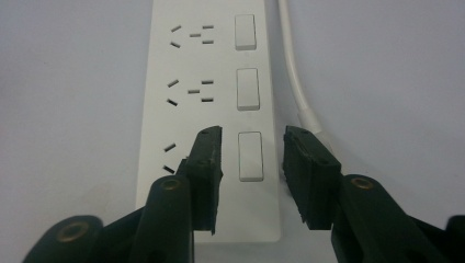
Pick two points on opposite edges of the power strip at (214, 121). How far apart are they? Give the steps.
Actual size: about 8.5 cm
Endpoints: (143, 121), (273, 121)
Apparent size = 273 - 143 = 130 px
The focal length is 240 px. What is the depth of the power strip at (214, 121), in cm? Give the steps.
Depth = focal length * actual size / apparent size = 240 * 8.5 / 130 = 15.7 cm
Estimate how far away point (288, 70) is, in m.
0.159
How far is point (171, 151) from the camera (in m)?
0.149
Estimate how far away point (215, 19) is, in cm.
17.3
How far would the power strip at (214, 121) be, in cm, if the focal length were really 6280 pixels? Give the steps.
Depth = focal length * actual size / apparent size = 6280 * 8.5 / 130 = 410.6 cm
